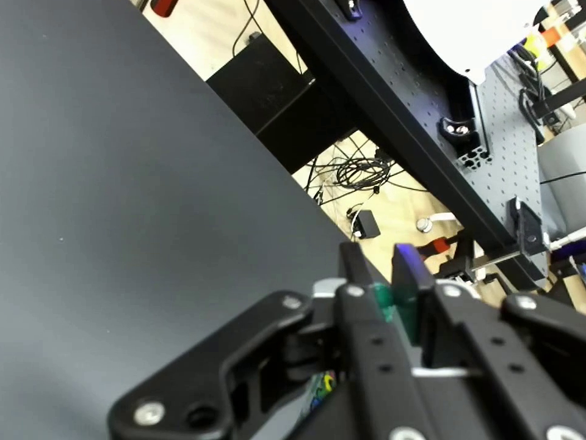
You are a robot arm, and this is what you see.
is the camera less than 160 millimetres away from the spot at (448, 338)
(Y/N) Y
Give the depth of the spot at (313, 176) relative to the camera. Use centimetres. ~158.9 centimetres
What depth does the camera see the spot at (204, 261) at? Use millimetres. ~365 millimetres
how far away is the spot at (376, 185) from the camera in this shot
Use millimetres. ~1647 millimetres
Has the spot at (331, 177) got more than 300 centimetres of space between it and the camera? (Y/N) N
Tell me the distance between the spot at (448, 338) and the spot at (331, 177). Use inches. ~58.6 inches
